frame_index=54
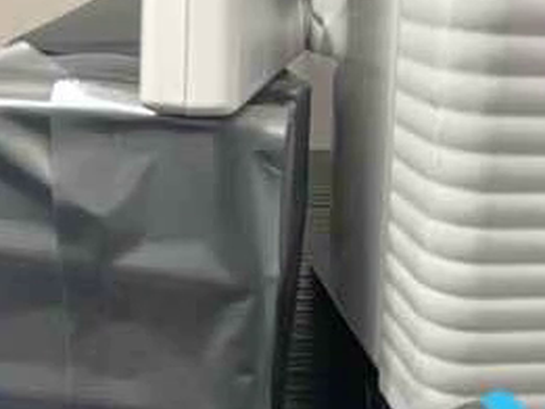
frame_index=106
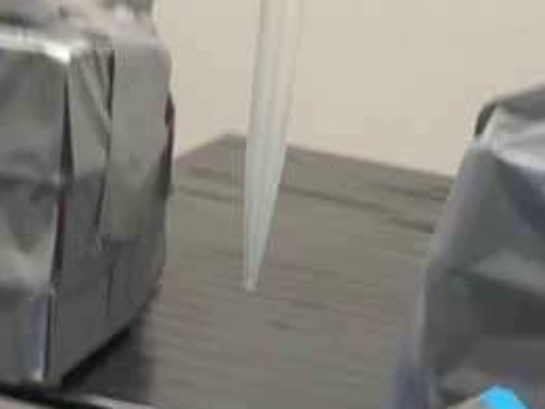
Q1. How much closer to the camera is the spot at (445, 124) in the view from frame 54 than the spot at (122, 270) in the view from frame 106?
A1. 17.5 cm

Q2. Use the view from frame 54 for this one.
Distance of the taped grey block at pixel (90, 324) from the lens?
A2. 21.9 cm

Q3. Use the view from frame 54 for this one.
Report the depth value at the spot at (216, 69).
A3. 19.4 cm

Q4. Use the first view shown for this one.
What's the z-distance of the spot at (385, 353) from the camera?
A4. 22.2 cm

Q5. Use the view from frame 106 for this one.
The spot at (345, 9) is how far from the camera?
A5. 79.8 cm

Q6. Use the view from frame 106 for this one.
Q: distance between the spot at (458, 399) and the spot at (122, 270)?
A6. 15.6 cm

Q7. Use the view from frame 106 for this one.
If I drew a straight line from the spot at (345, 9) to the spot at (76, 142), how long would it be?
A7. 53.0 cm

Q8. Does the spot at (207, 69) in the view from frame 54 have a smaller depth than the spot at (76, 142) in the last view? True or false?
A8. True

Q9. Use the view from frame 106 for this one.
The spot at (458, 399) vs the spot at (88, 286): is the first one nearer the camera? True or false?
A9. True

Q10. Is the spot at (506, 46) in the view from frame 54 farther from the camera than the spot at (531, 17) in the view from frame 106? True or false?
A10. False

